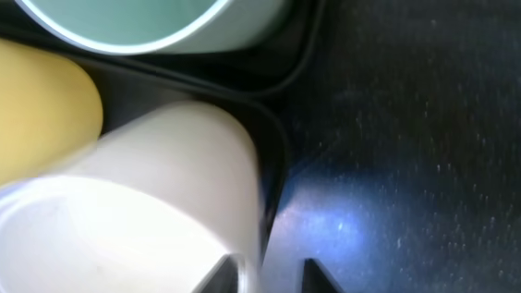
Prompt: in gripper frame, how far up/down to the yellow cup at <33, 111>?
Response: up: 35mm

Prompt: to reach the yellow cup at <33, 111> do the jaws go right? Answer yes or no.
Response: no

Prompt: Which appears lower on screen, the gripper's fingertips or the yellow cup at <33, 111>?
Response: the gripper's fingertips

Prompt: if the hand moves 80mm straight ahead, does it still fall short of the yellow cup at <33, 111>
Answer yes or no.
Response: no

